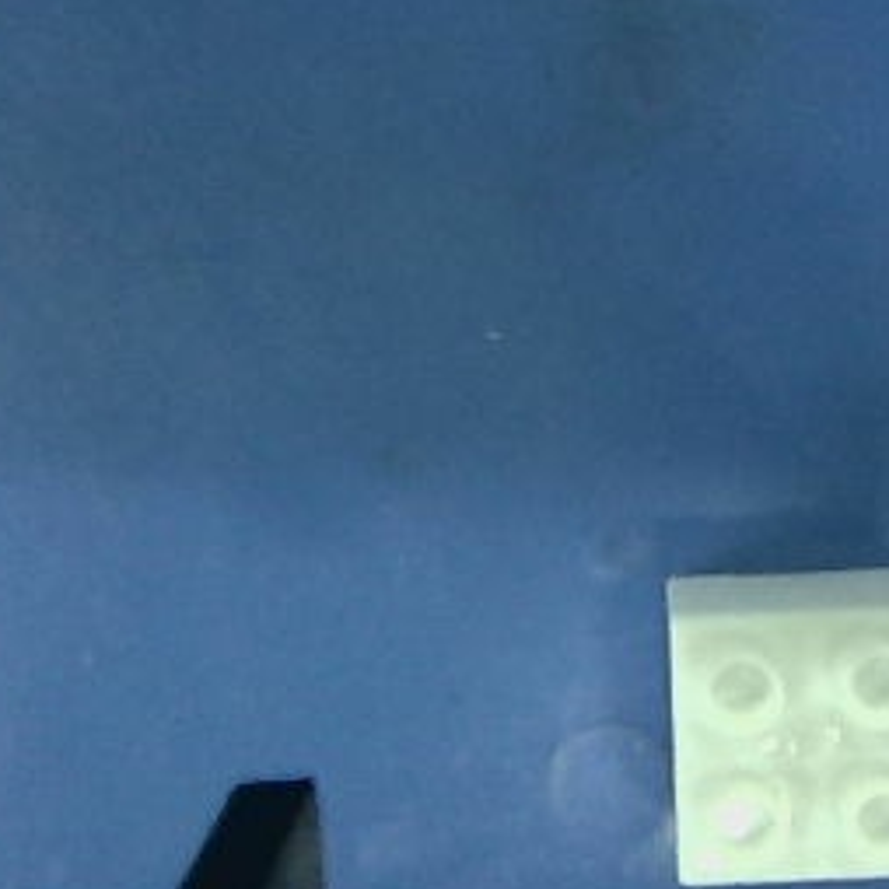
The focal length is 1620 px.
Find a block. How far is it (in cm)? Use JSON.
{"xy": [806, 673], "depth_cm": 19.7}
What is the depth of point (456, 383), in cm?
21.3
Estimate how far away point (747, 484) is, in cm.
21.4
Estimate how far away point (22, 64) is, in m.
0.21
